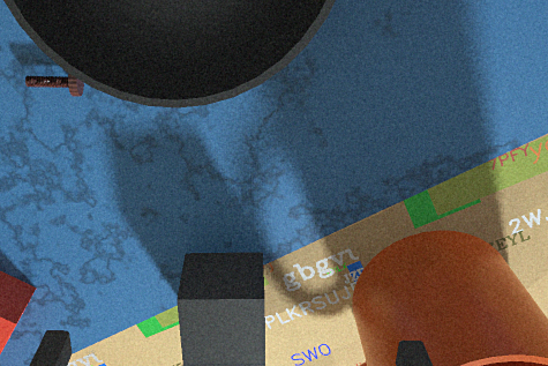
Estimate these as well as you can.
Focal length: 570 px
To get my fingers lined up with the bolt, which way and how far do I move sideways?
Left: 79 mm
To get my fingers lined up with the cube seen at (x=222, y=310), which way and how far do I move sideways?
Left: 7 mm
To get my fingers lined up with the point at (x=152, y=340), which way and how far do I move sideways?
Left: 48 mm
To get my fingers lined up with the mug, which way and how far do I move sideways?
Right: 88 mm
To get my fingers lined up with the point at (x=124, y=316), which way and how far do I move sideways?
Left: 63 mm
